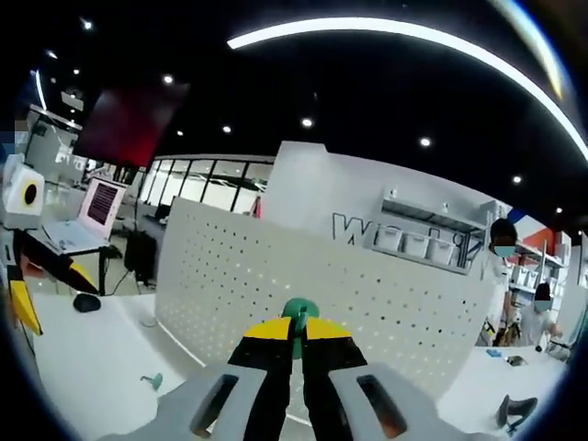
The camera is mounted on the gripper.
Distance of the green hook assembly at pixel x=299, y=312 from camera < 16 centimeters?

Yes

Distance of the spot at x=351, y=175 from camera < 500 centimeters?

Yes

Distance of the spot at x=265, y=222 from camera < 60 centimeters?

Yes

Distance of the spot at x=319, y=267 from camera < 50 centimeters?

Yes

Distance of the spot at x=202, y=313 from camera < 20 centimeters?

No

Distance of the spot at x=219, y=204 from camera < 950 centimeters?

Yes

